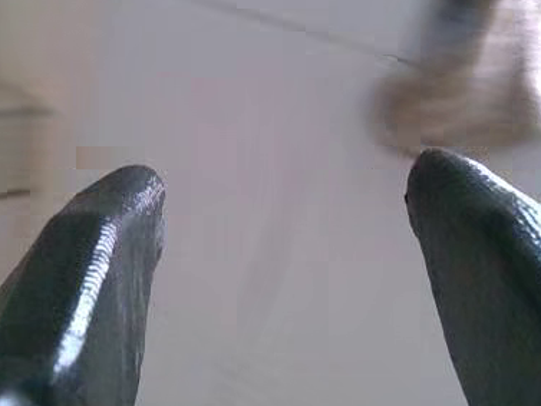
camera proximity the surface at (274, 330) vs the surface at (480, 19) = The surface at (480, 19)
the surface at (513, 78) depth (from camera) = 32 centimeters
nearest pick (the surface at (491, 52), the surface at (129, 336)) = The surface at (129, 336)
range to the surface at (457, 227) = 8 centimeters
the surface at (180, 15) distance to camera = 42 centimeters
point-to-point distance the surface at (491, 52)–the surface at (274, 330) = 24 centimeters
